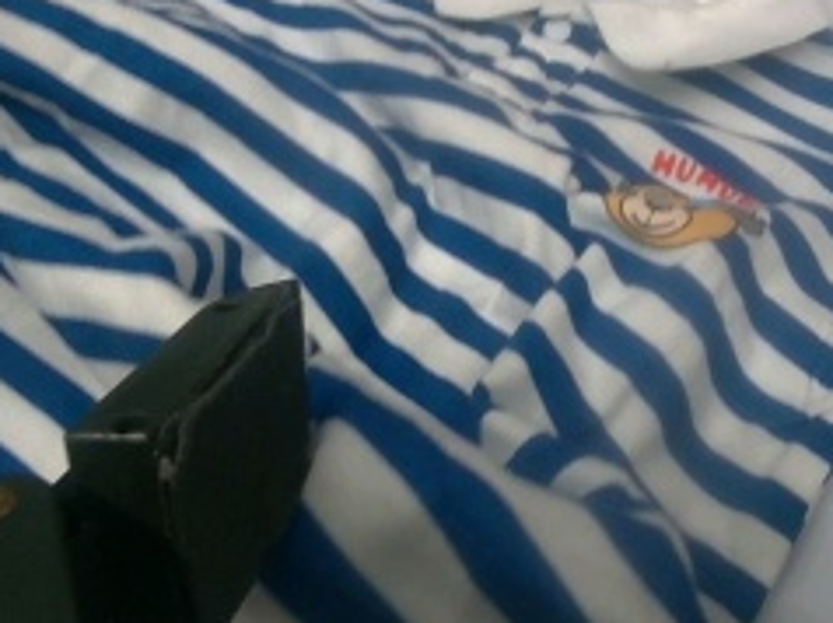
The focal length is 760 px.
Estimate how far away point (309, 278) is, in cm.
18.0
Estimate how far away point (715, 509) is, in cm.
14.7
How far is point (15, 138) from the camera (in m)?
0.20
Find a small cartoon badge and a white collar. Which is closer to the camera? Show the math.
Small cartoon badge: pixel (663, 218), depth ≈ 18.5 cm
White collar: pixel (684, 19), depth ≈ 23.7 cm
Compare the depths: 18.5 < 23.7
Closer: small cartoon badge
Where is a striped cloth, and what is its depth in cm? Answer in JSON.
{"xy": [596, 215], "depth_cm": 18.9}
